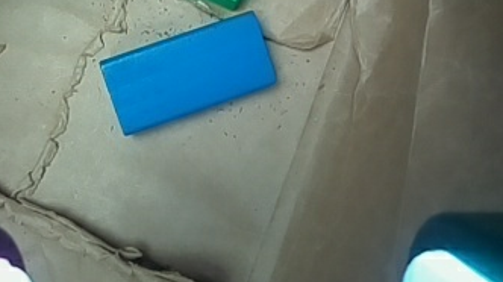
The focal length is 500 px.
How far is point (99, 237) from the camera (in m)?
0.20
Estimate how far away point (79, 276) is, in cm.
19.9
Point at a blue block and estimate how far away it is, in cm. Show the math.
Position in the image: (194, 70)
Edge pixels: (112, 99), (266, 47)
Span in pixels = sqrt((266 - 112)^2 + (99 - 47)^2) = 163 px
Actual span ≈ 6.4 cm
Distance from the camera = focal length * actual span / span in pixels = 500 * 6.4 / 163 = 19.6 cm
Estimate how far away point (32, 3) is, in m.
0.22
